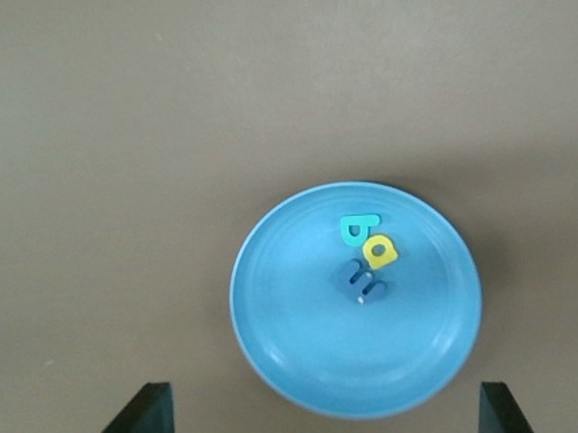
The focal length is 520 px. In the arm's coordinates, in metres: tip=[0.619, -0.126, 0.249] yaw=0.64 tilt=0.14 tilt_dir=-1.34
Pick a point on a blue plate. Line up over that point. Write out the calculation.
Blue plate: pixel (346, 358)
Where the gripper would land: (365, 207)
Offset right in the image ≈ -0.018 m
Offset up in the image ≈ -0.130 m
Image right, in the arm's axes = (cos(yaw), sin(yaw)) = (cos(0.64), sin(0.64)) = (0.802, 0.597)
Image up, in the arm's axes = (-sin(yaw), cos(yaw)) = (-0.597, 0.802)
Move = offset right × image right + offset up × image up = -0.018 × (0.802, 0.597) + (-0.130) × (-0.597, 0.802) = (0.063, -0.115) m
Target = tip + move = (0.619, -0.126) + (0.063, -0.115) = (0.682, -0.241) m
Distance to move = √(0.063² + (-0.115)²) = 0.131 m
Lined up before moving (within 0.02 m)? 0.131 ≥ 0.02, so no
